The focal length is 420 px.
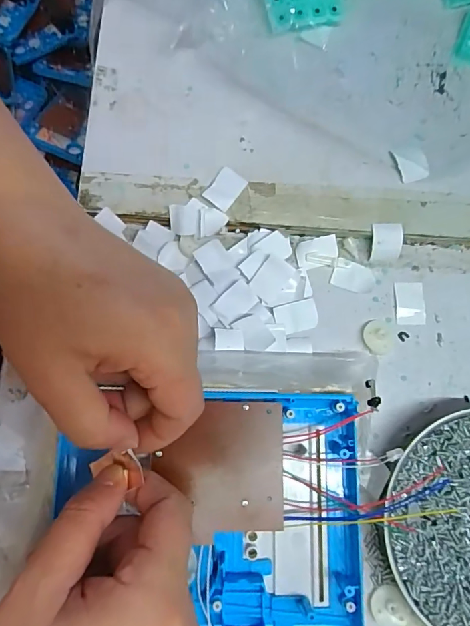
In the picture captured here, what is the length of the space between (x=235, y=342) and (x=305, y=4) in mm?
256

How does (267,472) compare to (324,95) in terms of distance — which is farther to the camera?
(324,95)

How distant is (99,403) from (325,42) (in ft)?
1.012

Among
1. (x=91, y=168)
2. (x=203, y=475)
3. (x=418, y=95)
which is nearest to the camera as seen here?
(x=203, y=475)

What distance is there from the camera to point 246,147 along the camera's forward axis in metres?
0.301

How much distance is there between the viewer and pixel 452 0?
331 millimetres

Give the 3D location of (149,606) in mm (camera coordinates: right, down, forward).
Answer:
(-30, 103, 148)

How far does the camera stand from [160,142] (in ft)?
0.963

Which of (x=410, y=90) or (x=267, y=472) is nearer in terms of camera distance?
(x=267, y=472)

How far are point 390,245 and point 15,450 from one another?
28.0 centimetres

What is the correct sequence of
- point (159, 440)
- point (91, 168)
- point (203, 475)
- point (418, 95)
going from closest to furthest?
point (159, 440) < point (203, 475) < point (91, 168) < point (418, 95)

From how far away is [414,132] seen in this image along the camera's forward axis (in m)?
0.311

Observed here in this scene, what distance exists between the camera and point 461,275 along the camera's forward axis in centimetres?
30.1

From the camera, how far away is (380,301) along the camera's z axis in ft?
0.964

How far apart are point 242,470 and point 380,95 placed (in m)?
0.283

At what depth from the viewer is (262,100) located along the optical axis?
309 mm

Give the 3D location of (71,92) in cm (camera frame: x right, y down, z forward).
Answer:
(-34.1, -45.9, 87.7)

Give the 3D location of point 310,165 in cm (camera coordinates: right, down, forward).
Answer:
(5.3, -10.4, 29.9)

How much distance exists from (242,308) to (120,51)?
20.9cm

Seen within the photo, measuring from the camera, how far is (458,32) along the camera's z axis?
327 mm

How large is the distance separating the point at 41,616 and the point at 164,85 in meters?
0.314

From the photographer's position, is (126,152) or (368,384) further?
(126,152)

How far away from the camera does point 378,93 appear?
31.6 cm
